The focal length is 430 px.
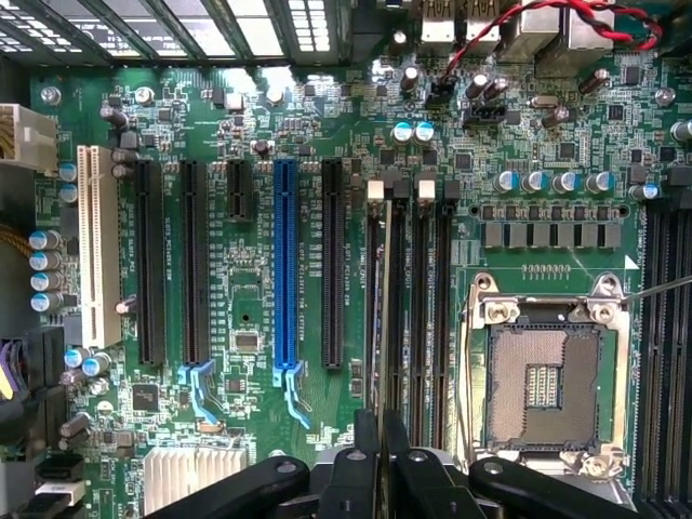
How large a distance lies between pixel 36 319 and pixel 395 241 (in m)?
0.170

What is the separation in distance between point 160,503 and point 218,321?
8.6 centimetres

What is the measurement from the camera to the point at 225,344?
0.197 metres

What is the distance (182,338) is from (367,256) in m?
0.091

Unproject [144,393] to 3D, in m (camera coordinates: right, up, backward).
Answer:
(-0.094, -0.060, -0.197)

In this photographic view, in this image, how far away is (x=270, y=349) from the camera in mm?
197

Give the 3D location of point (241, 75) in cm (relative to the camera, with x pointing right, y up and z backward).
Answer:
(-4.6, 8.5, -19.0)

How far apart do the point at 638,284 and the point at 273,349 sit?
16.9cm

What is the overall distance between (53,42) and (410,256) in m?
0.170

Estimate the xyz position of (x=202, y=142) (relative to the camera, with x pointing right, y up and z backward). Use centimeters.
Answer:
(-6.4, 5.5, -19.1)

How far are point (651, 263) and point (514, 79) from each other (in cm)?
10.3

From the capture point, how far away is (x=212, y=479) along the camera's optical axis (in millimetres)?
193

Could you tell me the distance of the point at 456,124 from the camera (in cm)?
18.9

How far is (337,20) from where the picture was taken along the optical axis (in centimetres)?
15.1

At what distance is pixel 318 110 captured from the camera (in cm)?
19.0

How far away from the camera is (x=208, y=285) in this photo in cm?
19.5

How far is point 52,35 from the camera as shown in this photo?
0.531 ft

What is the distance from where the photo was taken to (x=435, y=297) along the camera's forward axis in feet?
0.631
